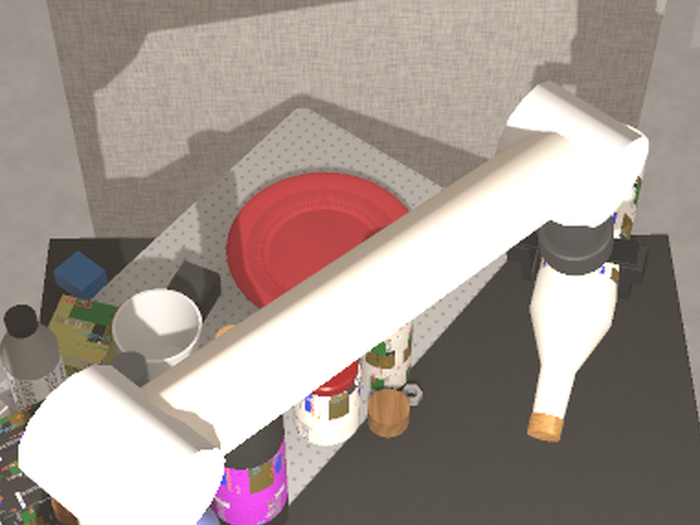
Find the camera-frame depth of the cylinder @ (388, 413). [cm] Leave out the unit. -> 158
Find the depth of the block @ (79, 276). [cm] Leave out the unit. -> 168
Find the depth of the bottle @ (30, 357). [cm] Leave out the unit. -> 150
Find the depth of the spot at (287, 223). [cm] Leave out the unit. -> 175
